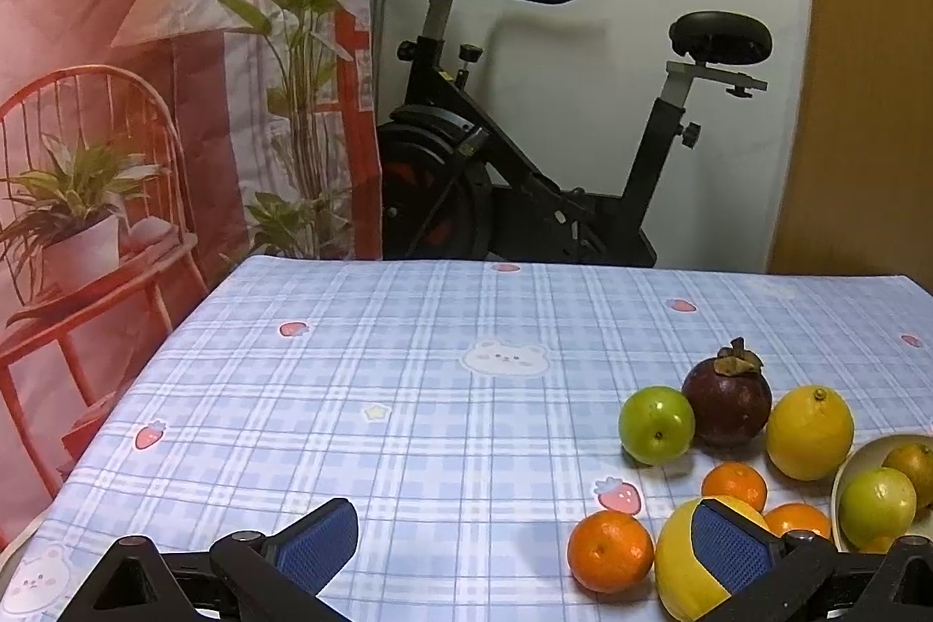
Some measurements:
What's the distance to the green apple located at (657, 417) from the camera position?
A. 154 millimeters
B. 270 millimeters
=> B.
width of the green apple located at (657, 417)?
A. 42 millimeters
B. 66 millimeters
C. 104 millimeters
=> A.
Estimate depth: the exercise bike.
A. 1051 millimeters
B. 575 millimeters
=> A.
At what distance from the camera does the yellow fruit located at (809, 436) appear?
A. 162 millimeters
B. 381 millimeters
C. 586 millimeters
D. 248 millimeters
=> D.
